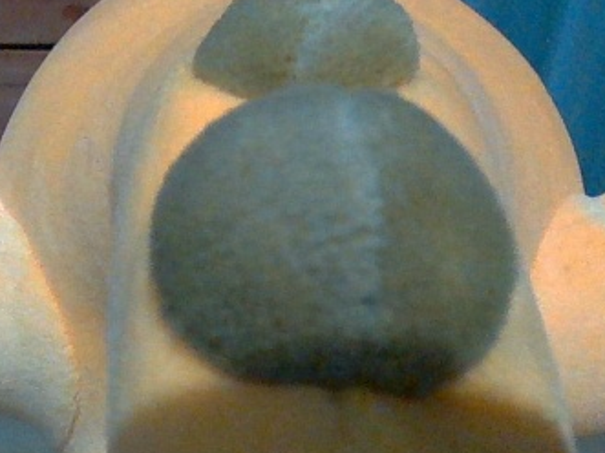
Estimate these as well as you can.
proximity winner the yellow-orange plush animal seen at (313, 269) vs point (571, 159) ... The yellow-orange plush animal seen at (313, 269)
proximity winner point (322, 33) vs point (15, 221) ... Point (322, 33)
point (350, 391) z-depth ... 5 centimeters
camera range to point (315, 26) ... 7 centimeters
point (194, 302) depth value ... 6 centimeters
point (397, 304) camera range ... 5 centimeters
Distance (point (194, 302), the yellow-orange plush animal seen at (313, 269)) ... 1 centimeter
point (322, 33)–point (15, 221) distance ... 7 centimeters
